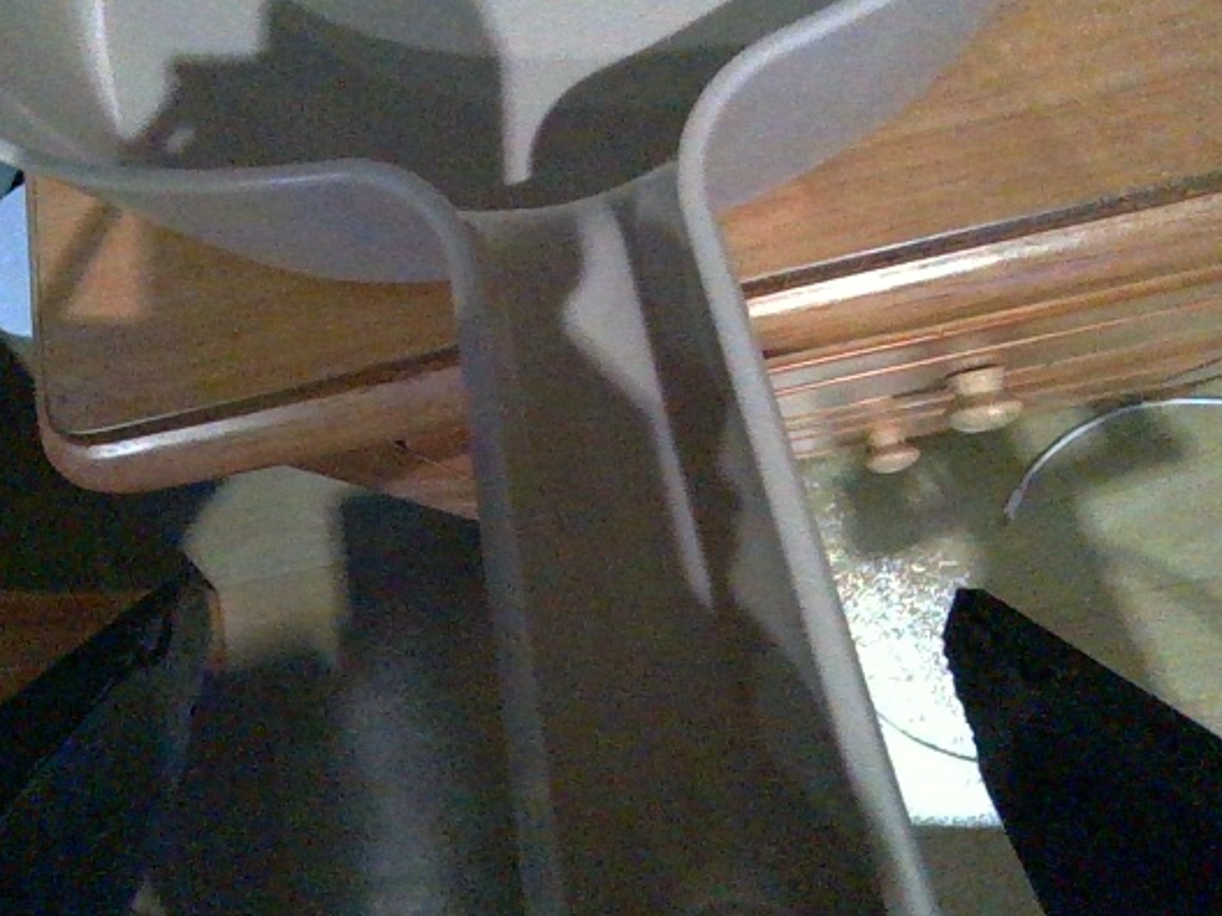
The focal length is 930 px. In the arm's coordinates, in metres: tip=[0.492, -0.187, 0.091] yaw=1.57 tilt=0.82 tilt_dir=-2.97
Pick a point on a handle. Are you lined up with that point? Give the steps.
Handle: pixel (634, 643)
Where the gripper would land if lowered straight down: (574, 615)
Offset right in the image ~ 0.006 m
Offset up in the image ~ -0.003 m
Image right, in the arm's axes = (cos(yaw), sin(yaw)) = (cos(1.57), sin(1.57)) = (0.001, 1.000)
Image up, in the arm's axes = (-sin(yaw), cos(yaw)) = (-1.000, 0.001)
Move = offset right * image right + offset up * image up = 0.006 * (0.001, 1.000) + (-0.003) * (-1.000, 0.001) = (0.003, 0.006) m
New position = tip + move = (0.492, -0.187) + (0.003, 0.006) = (0.495, -0.181) m
Distance to move = sqrt(0.003**2 + 0.006**2) = 0.007 m
Lined up (within 0.02 m)? 0.007 < 0.02, so yes
